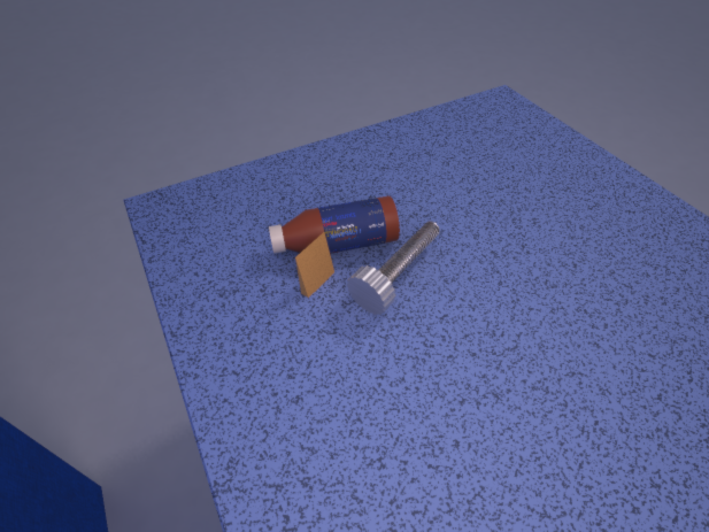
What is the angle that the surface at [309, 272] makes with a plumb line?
10 deg.
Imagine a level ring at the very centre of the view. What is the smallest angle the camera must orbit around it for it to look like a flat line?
49 deg.
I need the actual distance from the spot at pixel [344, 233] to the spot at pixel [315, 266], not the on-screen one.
47 mm.
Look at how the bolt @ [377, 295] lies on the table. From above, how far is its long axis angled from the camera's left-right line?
51 deg.
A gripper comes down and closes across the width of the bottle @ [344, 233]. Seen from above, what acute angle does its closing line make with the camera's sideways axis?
77 deg.
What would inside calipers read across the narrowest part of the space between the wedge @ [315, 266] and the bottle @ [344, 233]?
6 mm.
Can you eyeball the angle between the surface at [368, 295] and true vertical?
0 deg.
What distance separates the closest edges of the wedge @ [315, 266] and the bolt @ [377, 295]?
36 mm.
